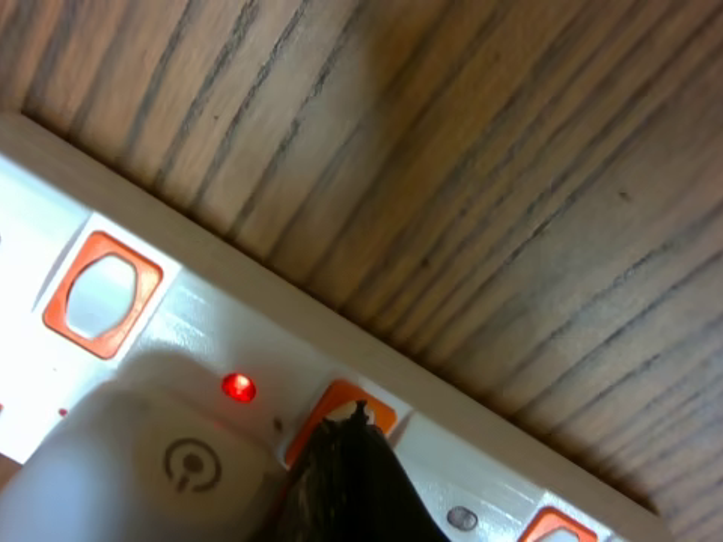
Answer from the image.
lens-to-surface at (467, 321) distance (metres) = 0.111
range offset the surface at (184, 173) behind the surface at (51, 440) (metres) = 0.026
camera depth of the surface at (386, 321) (metres) = 0.113
depth reading for the surface at (469, 423) (metres) = 0.107
distance from camera to the surface at (29, 286) (metres) = 0.090
depth to the surface at (675, 490) (metres) = 0.125
